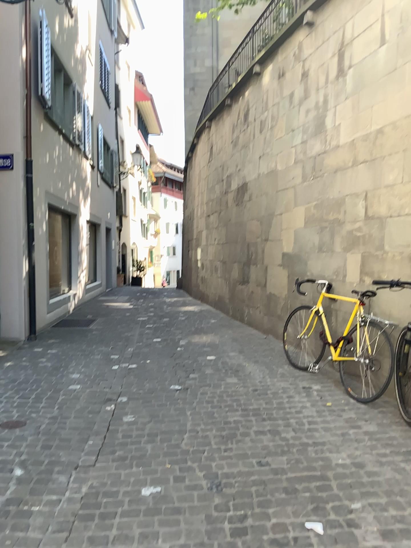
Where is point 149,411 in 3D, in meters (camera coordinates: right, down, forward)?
(-0.46, 1.12, 3.70)

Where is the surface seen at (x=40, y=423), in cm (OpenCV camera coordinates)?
(-123, 112, 338)

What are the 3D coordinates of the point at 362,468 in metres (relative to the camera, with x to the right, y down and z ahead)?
(0.91, 1.15, 2.68)

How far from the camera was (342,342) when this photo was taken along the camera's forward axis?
4227 millimetres

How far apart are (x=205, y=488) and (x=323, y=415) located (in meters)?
1.35

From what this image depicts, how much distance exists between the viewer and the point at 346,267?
4.53m

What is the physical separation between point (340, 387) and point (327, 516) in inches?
79.0

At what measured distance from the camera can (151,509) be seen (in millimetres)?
2316

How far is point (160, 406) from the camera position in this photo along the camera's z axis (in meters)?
3.79

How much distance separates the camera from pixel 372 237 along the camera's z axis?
411 cm

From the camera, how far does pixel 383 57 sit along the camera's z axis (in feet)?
13.5

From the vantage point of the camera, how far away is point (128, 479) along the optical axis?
2.61m

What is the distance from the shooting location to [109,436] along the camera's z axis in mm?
3199

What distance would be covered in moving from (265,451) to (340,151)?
3.20 m

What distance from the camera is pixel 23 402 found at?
3803 millimetres

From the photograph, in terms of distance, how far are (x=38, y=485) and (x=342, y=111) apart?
4324mm

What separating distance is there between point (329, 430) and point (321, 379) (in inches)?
46.5

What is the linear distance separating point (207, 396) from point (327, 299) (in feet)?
5.28
